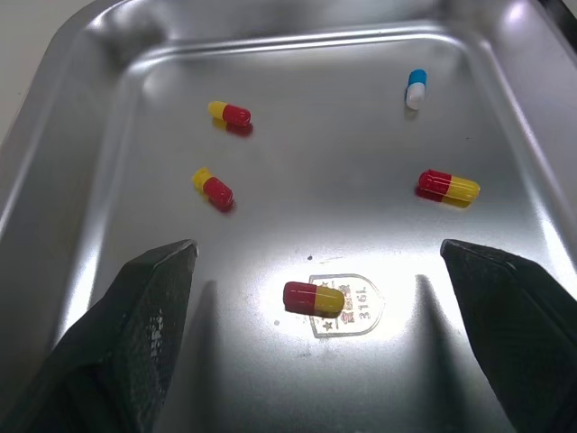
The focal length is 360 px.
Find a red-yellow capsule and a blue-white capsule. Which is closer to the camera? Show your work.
Red-yellow capsule: at (303, 298), depth: about 11.0 cm
Blue-white capsule: at (417, 78), depth: about 14.9 cm
Compare the depths: 11.0 < 14.9
Closer to the camera: red-yellow capsule
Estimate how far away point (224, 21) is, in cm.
16.6
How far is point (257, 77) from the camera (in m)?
0.166
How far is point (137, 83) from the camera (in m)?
0.162
